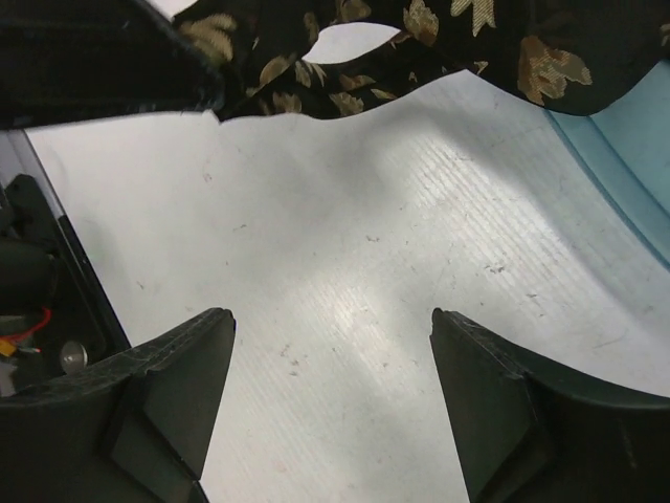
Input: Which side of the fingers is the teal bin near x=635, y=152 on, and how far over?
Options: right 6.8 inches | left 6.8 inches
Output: right 6.8 inches
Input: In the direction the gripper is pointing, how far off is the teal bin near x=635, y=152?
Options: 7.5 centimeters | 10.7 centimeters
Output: 10.7 centimeters
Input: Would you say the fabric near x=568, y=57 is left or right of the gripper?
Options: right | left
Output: right
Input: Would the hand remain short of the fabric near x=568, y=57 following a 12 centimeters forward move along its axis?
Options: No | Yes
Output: No
